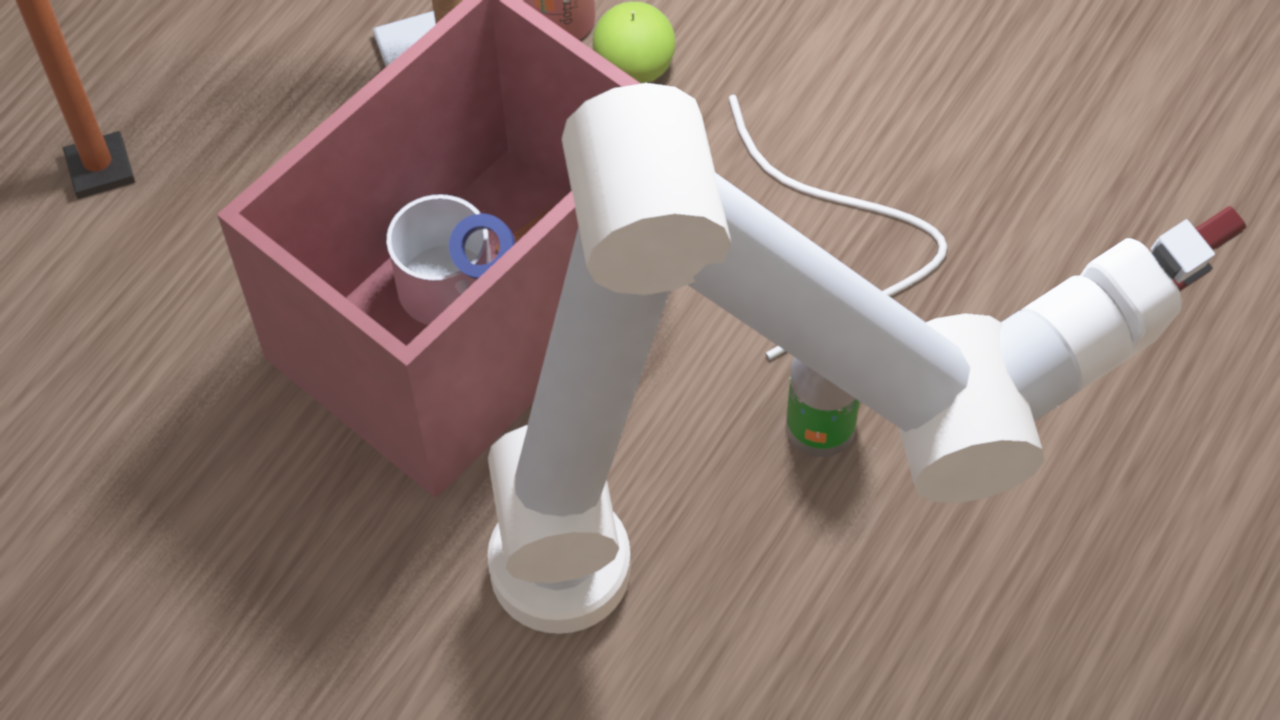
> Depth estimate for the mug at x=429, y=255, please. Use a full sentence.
In camera coordinates, the mug at x=429, y=255 has a depth of 6.1 ft.
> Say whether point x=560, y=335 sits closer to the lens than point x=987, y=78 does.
Yes.
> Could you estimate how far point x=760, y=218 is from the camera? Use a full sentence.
The camera sees point x=760, y=218 at a depth of 4.2 ft.
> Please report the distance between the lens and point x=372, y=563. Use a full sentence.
From the lens, point x=372, y=563 is about 5.7 ft away.
